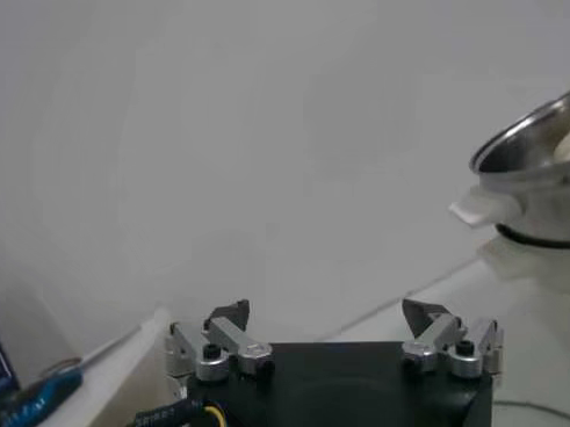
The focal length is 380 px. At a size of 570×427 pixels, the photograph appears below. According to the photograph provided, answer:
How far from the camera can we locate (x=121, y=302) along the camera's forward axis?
28.68 inches

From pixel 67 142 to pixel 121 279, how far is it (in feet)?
0.855

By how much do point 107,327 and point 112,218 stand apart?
0.694ft

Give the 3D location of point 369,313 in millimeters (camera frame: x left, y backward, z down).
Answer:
(-159, -703, 187)

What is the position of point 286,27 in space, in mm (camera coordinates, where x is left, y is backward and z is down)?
(-3, -632, -308)

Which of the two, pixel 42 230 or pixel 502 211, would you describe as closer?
pixel 502 211

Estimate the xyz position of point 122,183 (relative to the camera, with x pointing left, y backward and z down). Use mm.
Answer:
(288, -693, -52)

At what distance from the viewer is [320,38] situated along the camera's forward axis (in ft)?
2.070

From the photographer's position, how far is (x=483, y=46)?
2.006ft

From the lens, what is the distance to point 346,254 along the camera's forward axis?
0.687 meters

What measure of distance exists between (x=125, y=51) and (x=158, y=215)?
28.1 centimetres

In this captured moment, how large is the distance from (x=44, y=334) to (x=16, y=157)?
336mm

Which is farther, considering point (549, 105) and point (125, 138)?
point (125, 138)

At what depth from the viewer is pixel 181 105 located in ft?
2.179

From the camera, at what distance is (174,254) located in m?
0.707

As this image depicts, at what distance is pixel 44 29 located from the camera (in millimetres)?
658

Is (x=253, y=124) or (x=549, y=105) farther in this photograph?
(x=253, y=124)

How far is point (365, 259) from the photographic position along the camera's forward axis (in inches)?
27.02

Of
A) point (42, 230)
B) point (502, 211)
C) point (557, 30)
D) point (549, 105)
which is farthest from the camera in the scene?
point (42, 230)

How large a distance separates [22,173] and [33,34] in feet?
0.779

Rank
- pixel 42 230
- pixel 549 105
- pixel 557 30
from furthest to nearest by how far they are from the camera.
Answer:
pixel 42 230 → pixel 557 30 → pixel 549 105

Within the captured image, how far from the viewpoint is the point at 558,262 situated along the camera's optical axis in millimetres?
309

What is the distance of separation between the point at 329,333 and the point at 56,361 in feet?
1.737
